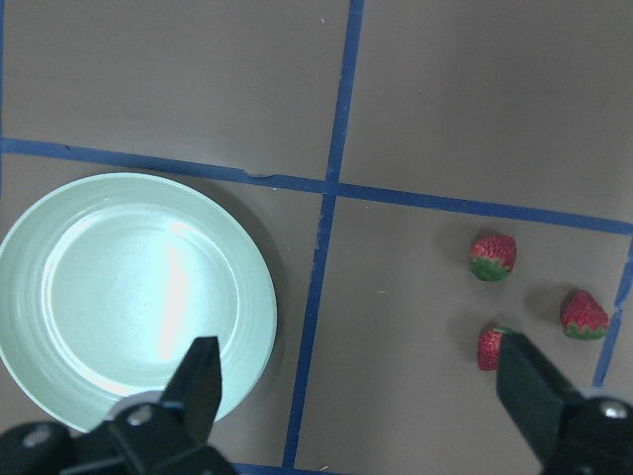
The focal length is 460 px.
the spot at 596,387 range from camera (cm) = 37.5
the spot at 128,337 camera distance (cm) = 34.3
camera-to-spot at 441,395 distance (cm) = 36.9
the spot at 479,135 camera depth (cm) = 33.4
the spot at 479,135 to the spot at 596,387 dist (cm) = 22.9
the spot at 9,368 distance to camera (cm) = 32.2
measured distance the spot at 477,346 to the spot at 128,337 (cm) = 26.7
